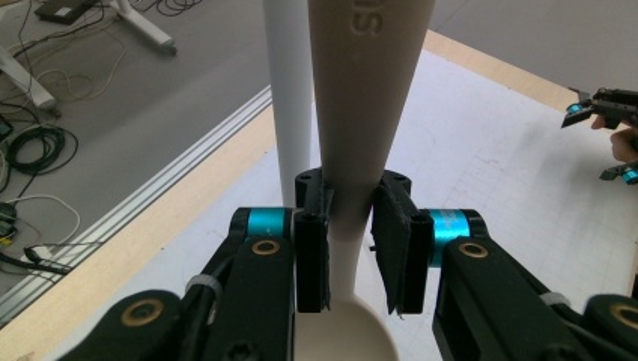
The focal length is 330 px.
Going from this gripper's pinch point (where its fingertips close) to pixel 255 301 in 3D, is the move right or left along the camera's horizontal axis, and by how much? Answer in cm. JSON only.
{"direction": "left", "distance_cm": 2.1}

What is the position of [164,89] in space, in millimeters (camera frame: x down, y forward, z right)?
(-413, 1474, -700)

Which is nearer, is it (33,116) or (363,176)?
(363,176)

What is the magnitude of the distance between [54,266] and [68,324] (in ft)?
2.854

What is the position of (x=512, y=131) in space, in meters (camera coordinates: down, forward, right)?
(-0.084, 0.554, 0.330)

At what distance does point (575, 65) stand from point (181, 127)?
1.935 metres

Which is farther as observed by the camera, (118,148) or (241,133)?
(118,148)

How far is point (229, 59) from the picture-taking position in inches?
63.00

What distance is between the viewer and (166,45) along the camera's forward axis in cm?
154.7

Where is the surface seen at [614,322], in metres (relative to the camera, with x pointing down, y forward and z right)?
(0.024, 0.055, 0.050)

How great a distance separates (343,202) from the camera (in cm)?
10.7

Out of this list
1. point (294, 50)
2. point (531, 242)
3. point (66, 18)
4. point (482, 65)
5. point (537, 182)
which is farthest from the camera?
point (66, 18)

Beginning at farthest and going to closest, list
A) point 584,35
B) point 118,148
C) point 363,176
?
1. point 584,35
2. point 118,148
3. point 363,176

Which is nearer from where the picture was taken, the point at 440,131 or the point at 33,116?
the point at 440,131

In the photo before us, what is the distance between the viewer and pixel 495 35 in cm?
176.9

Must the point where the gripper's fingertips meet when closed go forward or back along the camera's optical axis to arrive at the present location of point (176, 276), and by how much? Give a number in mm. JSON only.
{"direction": "forward", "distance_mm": 285}

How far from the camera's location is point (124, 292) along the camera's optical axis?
1.265ft

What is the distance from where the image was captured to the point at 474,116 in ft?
1.869

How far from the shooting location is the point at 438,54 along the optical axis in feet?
2.197

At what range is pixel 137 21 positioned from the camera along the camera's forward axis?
161.4 centimetres

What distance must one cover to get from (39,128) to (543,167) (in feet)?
5.636

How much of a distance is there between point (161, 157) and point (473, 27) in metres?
1.734

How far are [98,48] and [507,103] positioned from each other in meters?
1.826

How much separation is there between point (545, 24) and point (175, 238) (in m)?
2.255

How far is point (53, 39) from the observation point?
1622mm

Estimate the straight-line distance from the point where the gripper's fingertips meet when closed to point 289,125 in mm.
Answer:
60

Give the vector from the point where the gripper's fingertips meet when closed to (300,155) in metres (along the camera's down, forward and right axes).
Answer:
(-0.021, 0.065, -0.020)
